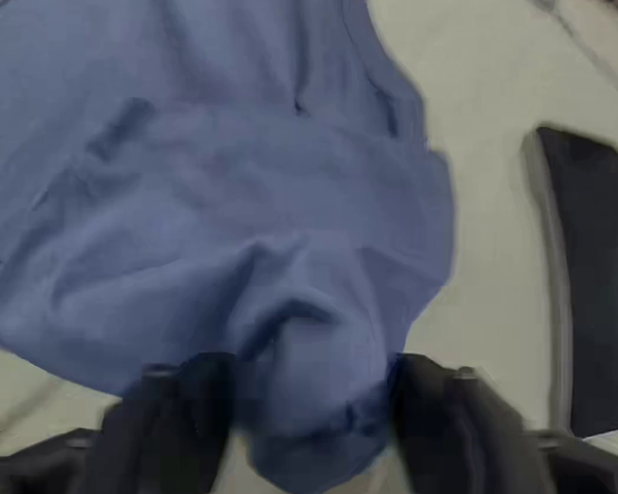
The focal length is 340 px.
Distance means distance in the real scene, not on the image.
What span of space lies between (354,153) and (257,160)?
40 millimetres

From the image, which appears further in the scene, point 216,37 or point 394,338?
point 216,37

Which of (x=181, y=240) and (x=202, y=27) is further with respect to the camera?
(x=202, y=27)

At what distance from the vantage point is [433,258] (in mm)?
122

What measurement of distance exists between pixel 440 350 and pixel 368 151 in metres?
0.08

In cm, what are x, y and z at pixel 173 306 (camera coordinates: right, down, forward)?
(-4.6, 2.1, 10.8)

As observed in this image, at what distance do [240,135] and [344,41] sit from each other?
0.10m

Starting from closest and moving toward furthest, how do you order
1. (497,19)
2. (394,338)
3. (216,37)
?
(394,338), (216,37), (497,19)

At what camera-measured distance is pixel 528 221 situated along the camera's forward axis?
137 mm

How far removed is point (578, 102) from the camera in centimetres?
17.5

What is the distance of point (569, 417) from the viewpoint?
95 mm

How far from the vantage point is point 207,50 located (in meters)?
0.17

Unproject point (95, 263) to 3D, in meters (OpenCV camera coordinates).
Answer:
(-0.084, 0.008, 0.115)

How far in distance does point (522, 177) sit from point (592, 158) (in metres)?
0.06

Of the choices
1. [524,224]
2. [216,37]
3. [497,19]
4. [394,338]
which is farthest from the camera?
[497,19]

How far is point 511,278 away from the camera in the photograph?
0.13 meters

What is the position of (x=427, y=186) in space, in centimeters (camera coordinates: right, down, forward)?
(4.9, -2.4, 13.0)

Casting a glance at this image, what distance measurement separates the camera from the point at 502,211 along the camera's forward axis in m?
0.14

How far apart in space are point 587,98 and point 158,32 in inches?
12.50

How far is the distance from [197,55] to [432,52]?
150mm

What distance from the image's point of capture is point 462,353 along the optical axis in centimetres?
11.5

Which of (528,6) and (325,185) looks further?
(528,6)

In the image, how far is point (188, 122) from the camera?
14.3cm
